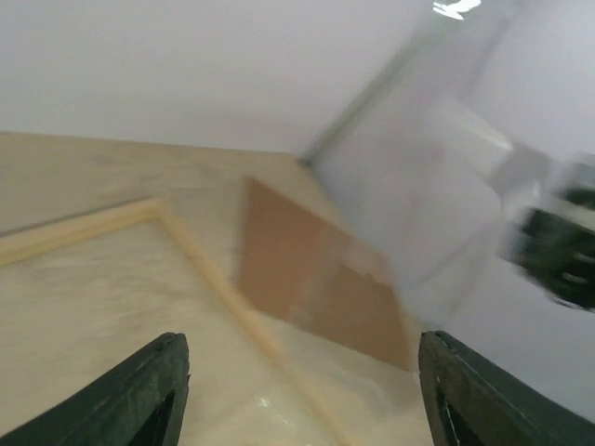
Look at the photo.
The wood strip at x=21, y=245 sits 38.8 cm from the gripper's fingertips.
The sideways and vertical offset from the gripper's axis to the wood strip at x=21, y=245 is 28.3 cm to the left and 10.4 cm down.
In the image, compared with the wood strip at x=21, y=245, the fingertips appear lower.
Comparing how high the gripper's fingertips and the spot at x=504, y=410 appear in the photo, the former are higher.
